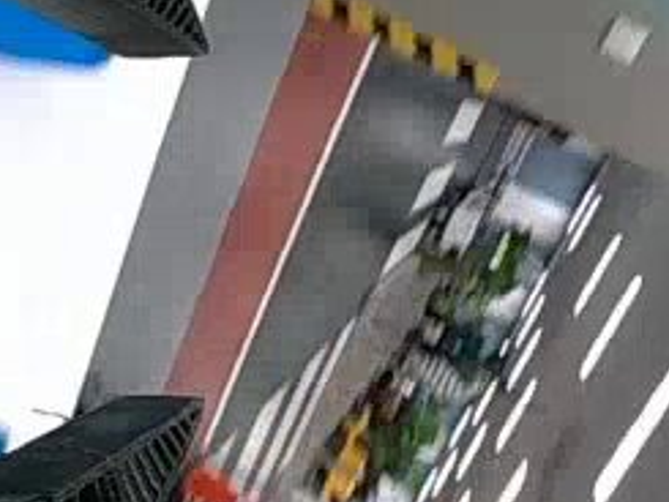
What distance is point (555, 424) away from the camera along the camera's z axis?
6.636 meters

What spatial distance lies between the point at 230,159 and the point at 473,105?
18.295 ft

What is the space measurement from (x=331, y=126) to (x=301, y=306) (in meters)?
1.777

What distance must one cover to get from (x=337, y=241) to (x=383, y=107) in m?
1.197

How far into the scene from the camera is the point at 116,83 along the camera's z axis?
20.83 inches

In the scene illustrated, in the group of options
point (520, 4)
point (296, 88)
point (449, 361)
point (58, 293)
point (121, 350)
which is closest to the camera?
point (58, 293)

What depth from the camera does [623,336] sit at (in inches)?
226.09

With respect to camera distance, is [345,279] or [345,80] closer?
[345,80]

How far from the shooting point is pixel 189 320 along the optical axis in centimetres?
306.9

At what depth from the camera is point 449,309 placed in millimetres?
12453

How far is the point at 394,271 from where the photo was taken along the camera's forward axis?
791.4cm

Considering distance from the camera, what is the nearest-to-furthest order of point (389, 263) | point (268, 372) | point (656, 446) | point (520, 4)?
1. point (520, 4)
2. point (656, 446)
3. point (268, 372)
4. point (389, 263)

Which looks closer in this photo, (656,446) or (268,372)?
(656,446)

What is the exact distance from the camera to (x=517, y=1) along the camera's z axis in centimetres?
206.1

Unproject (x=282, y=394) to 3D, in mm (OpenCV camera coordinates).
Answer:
(-455, 1334, 5701)

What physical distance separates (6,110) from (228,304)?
312.1 cm

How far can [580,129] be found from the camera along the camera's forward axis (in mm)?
2069

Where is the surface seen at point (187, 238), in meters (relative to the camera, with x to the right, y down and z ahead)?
(-0.576, -0.052, 2.481)

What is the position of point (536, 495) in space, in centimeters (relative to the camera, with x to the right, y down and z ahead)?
(212.1, 257.1, 603.3)

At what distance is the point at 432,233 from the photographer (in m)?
9.443

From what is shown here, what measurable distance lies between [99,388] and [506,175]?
11887 mm

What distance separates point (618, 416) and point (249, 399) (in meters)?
3.098

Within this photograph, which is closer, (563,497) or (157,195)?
(157,195)
